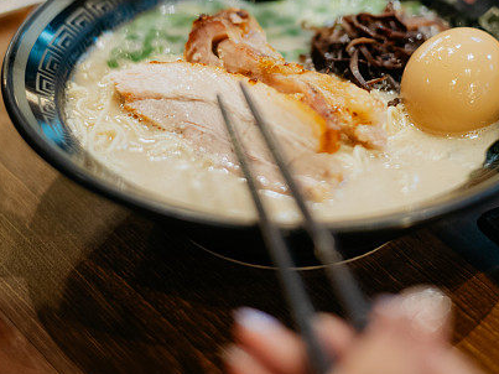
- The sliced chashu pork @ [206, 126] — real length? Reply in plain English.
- It measures roughly 3.6 inches.
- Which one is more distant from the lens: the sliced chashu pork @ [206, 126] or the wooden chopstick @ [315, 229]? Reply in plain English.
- I think the sliced chashu pork.
